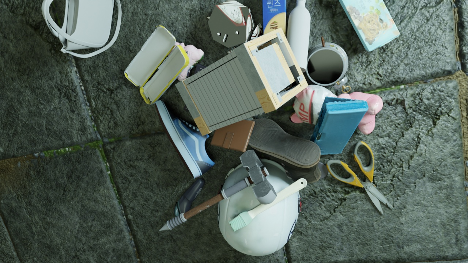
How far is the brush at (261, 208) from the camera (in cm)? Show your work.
Edges: (231, 227), (304, 179)
True size across the view ≈ 21.5 cm
Size in the image = sqrt((304 - 231)^2 + (227 - 179)^2) = 87 px
Focal length ≈ 340 px
Distance = focal length * true size / size in the image = 340 * 21.5 / 87 = 84.0 cm
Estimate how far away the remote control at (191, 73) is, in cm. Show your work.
Edges: (201, 63), (183, 108)
True size across the view ≈ 13.4 cm
Size in the image = sqrt((201 - 183)^2 + (108 - 63)^2) = 48 px
Distance = focal length * true size / size in the image = 340 * 13.4 / 48 = 94.9 cm
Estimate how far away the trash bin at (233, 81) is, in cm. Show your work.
Edges: (188, 111), (295, 58)
True size across the view ≈ 27.9 cm
Size in the image = sqrt((295 - 188)^2 + (111 - 58)^2) = 119 px
Distance = focal length * true size / size in the image = 340 * 27.9 / 119 = 79.7 cm
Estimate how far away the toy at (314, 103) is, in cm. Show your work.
Edges: (295, 96), (381, 109)
True size across the view ≈ 21.3 cm
Size in the image = sqrt((381 - 295)^2 + (109 - 96)^2) = 87 px
Distance = focal length * true size / size in the image = 340 * 21.3 / 87 = 83.2 cm
